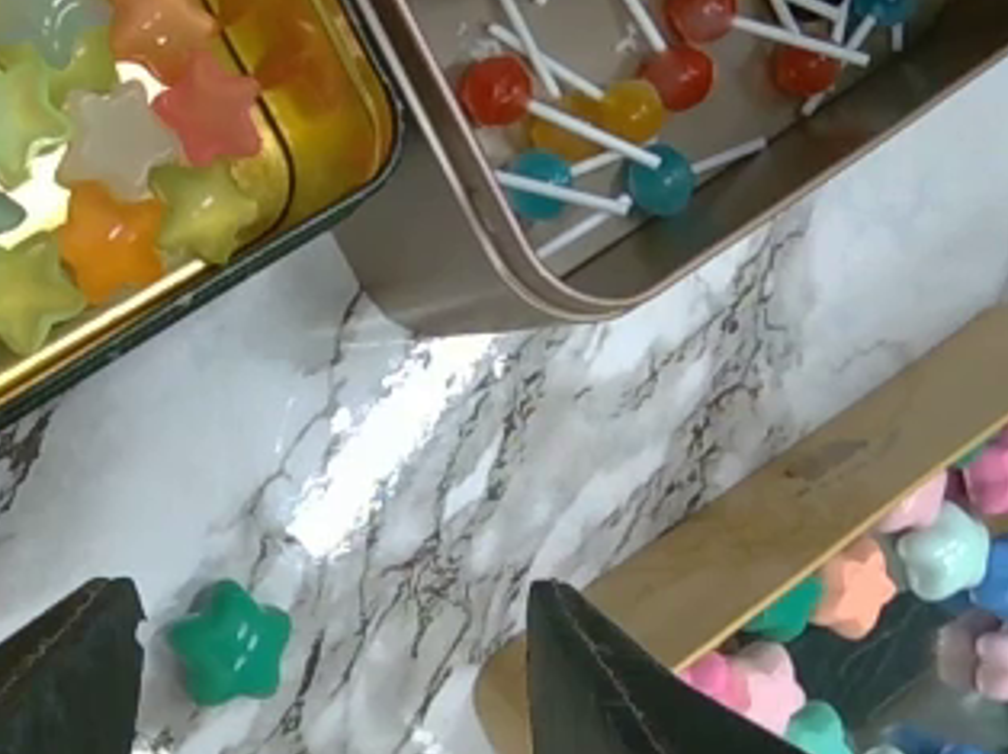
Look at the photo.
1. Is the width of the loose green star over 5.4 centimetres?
no
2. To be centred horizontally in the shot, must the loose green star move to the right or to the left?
right
